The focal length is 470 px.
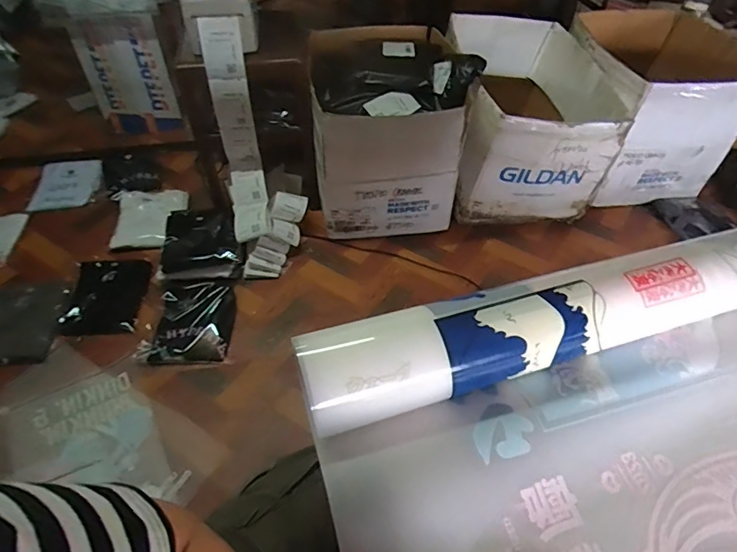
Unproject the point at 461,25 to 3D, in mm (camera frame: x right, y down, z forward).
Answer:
(300, -809, 1511)

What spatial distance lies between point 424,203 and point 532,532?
113.7 centimetres

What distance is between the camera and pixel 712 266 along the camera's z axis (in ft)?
1.673

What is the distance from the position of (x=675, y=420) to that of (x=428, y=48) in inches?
52.43

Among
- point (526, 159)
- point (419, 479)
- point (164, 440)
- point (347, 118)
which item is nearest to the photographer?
point (419, 479)

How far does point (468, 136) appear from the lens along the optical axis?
51.74 inches

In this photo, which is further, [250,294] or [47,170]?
[47,170]

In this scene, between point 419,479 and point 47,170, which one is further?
point 47,170

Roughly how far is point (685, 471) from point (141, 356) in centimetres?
115.0

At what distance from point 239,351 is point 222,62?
76.4 centimetres

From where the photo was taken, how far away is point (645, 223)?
155.2cm

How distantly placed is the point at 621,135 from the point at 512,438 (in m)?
1.171

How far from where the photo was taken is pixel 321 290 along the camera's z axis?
4.663ft

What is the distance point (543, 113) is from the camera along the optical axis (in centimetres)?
185.6

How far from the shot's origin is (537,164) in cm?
136.2

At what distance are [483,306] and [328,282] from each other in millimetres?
997

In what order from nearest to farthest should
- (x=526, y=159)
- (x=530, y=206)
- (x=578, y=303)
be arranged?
(x=578, y=303) → (x=526, y=159) → (x=530, y=206)

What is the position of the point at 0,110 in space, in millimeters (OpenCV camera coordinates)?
(-1295, -583, 1653)

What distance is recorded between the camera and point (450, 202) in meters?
1.469

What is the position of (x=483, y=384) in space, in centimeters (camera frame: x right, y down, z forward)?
(11.7, 11.0, 47.8)

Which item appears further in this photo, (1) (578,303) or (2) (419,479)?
(1) (578,303)

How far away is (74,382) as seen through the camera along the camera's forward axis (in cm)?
113.5

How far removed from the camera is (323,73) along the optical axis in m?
1.432
